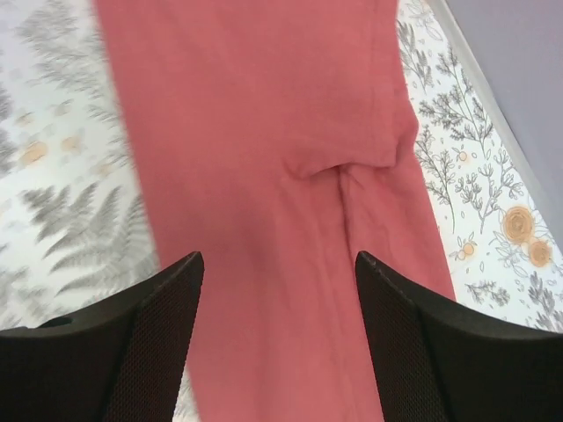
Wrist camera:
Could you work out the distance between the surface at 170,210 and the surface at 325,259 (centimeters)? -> 13.8 cm.
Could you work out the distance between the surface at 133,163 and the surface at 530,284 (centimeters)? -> 40.9 cm.
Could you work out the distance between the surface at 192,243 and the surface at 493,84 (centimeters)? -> 34.1 cm.
